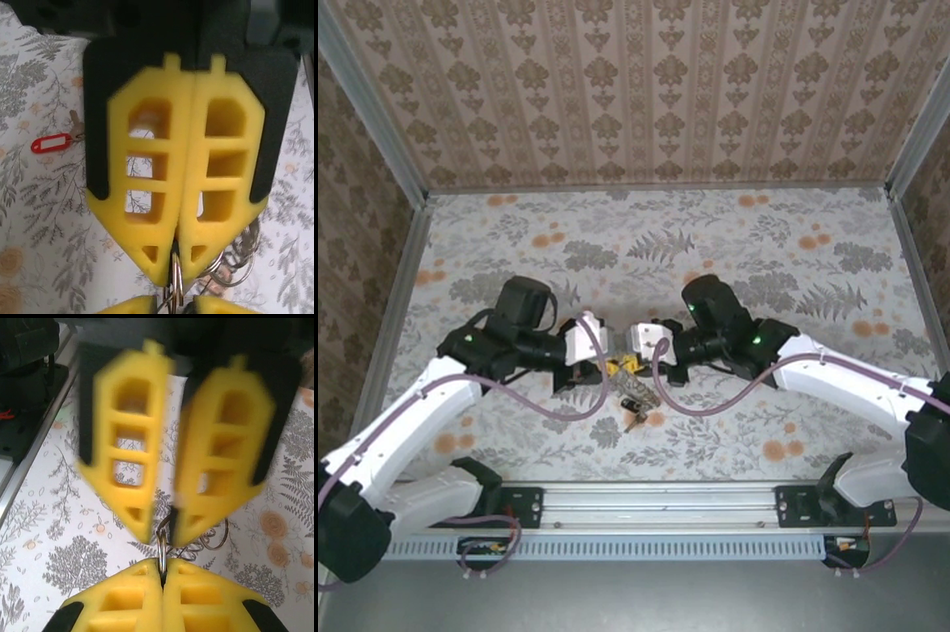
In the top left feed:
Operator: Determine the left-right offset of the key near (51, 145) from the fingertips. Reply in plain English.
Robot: The lateral shift required before the jaws line up with the key near (51, 145) is 14.2 cm to the left.
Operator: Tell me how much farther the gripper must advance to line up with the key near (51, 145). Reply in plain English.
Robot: The remaining forward travel before the fingers are even with the key near (51, 145) is 28.8 cm.
